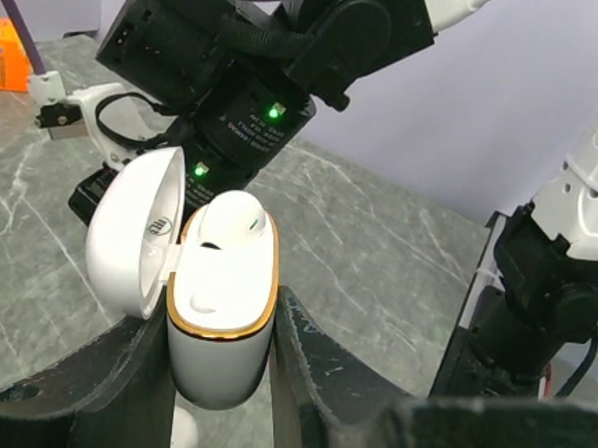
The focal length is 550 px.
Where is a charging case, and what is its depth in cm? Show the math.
Location: (221, 293)
Opposite edges: (117, 176), (267, 353)
Apparent size = sqrt((267 - 117)^2 + (353 - 176)^2) = 232 px
Real size ≈ 4.9 cm
Depth = focal length * real size / apparent size = 550 * 4.9 / 232 = 11.6 cm
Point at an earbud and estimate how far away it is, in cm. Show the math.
Location: (233, 219)
Opposite edges: (200, 226), (264, 210)
Apparent size = sqrt((264 - 200)^2 + (226 - 210)^2) = 66 px
Real size ≈ 1.6 cm
Depth = focal length * real size / apparent size = 550 * 1.6 / 66 = 13.3 cm
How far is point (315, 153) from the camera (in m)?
0.756
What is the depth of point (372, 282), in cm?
55.4
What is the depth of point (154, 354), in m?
0.101
